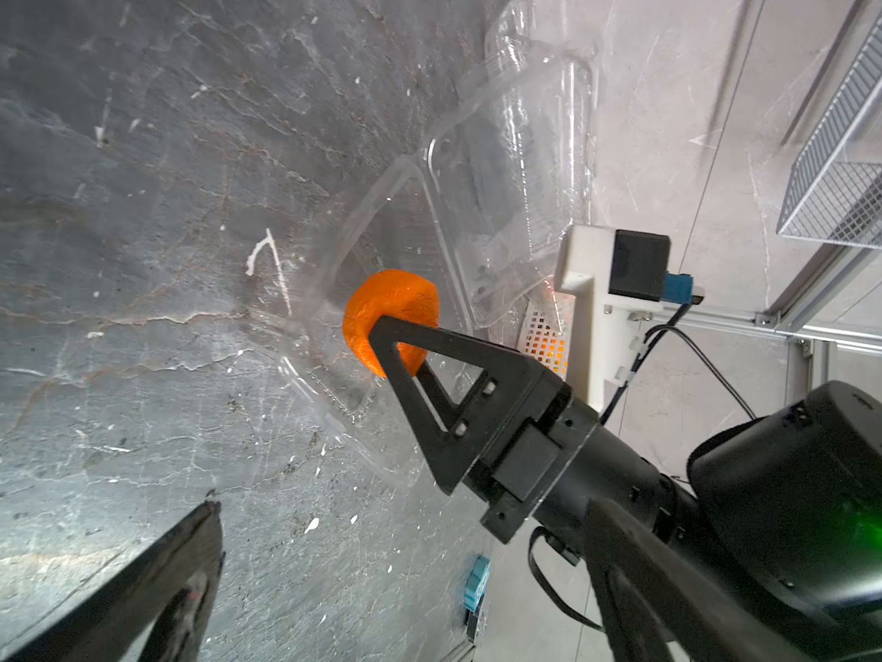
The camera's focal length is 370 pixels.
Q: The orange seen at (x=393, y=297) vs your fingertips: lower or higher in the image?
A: higher
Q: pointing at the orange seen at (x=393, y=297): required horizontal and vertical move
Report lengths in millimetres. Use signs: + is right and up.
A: -6, 10
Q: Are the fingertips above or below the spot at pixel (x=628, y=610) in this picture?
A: above
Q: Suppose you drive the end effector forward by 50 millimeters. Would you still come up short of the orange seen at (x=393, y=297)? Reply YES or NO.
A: YES
